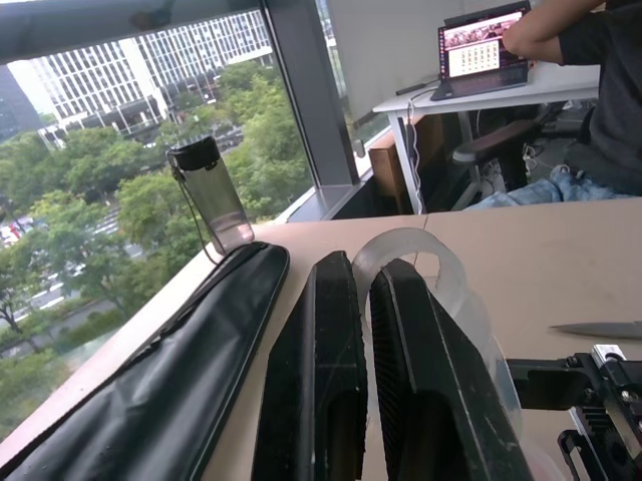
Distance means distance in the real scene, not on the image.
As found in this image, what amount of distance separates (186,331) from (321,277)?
403 millimetres

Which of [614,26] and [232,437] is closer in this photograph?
[232,437]

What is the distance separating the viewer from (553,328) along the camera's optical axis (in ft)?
1.154

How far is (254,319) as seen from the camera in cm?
44.6

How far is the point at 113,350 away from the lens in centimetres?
48.7

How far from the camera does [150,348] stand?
0.435 meters

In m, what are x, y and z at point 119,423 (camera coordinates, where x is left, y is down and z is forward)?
(0.179, 0.157, 0.352)

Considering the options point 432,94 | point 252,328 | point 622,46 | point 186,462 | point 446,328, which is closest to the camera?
point 446,328

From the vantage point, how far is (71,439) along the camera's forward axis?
34.7 centimetres

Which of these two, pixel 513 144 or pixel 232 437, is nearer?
pixel 232 437

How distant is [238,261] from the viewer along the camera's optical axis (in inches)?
22.14

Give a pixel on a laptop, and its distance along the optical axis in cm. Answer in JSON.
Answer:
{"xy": [483, 50], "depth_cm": 131.6}

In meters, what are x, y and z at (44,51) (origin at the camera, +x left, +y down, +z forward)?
(0.538, -0.374, 0.770)

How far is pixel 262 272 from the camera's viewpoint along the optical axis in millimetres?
521

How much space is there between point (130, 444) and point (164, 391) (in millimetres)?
53

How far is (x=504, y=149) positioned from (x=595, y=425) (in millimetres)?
822

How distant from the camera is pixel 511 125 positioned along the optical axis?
35.90 inches

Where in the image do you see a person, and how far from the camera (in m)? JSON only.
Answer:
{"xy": [624, 100], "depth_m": 0.855}

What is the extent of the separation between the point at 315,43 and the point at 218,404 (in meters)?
1.013
